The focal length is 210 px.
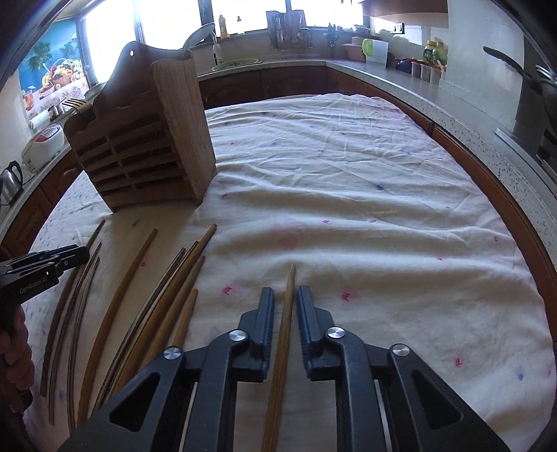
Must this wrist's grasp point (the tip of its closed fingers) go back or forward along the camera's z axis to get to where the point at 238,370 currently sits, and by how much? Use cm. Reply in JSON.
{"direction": "back", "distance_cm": 6.3}

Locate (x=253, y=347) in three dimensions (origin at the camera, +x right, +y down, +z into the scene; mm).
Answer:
(-12, 43, 76)

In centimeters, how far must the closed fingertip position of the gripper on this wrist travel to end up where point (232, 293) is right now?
3.3

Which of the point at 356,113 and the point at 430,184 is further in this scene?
the point at 356,113

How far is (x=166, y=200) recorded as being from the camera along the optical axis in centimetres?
20.0

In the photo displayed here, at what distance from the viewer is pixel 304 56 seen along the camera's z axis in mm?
1044

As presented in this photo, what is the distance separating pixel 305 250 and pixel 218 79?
3.953ft

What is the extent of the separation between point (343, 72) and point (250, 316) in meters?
0.924

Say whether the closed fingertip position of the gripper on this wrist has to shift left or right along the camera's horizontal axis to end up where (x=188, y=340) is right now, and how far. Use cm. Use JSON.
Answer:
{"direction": "left", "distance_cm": 5.8}

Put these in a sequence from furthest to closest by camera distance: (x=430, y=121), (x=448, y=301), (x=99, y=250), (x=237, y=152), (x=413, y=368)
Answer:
1. (x=430, y=121)
2. (x=237, y=152)
3. (x=99, y=250)
4. (x=448, y=301)
5. (x=413, y=368)

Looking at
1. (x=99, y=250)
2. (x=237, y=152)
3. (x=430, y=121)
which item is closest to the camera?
(x=99, y=250)

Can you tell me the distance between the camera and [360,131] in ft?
0.872

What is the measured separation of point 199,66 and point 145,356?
1.811m

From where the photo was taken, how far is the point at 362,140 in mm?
247

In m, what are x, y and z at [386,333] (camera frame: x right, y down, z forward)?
(0.059, 0.055, 0.105)

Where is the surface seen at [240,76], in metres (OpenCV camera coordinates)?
(-0.231, -0.871, 0.891)

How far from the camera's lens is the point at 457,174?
19.5 centimetres

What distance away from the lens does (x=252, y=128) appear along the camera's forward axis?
29.5 centimetres

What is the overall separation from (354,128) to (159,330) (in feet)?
1.085

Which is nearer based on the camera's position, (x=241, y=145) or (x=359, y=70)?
(x=241, y=145)

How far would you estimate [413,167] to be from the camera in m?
0.204

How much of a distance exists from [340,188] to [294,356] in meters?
0.144

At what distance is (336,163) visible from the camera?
8.39 inches

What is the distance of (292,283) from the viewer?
5.16 inches

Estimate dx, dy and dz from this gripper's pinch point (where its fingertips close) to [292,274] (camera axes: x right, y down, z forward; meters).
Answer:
(0.005, -0.014, 0.006)

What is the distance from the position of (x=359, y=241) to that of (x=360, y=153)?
0.132 meters
